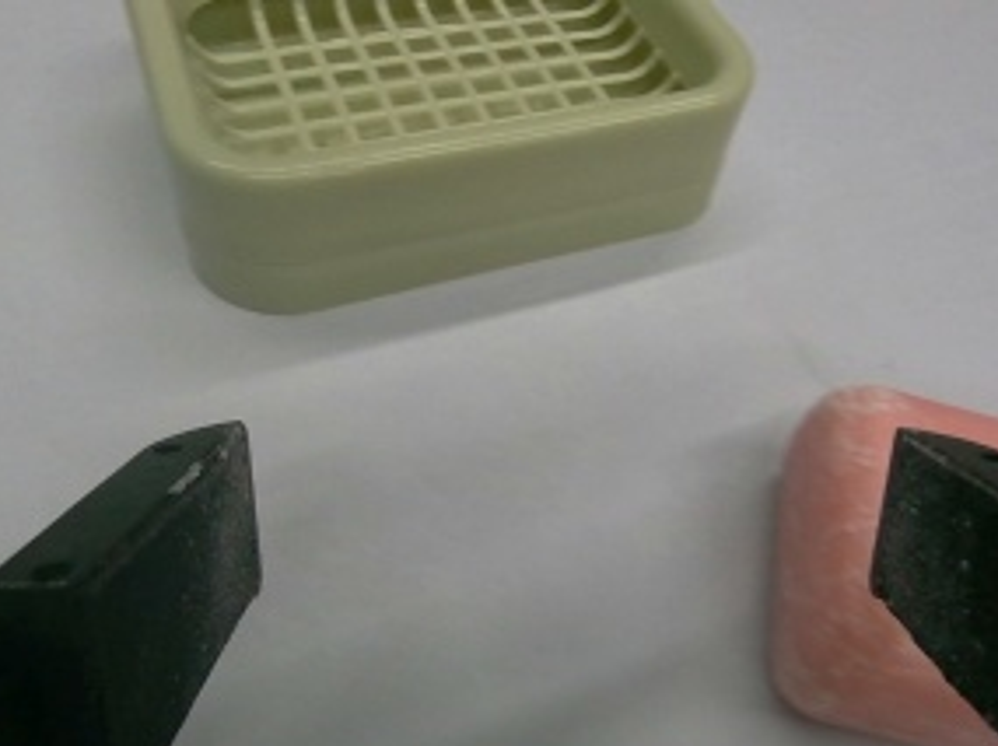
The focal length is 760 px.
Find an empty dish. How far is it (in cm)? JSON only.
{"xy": [449, 159], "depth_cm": 13.8}
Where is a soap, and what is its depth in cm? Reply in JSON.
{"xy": [845, 562], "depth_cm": 11.1}
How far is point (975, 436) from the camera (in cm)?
11.2
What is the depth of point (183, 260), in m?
0.158
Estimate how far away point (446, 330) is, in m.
0.156
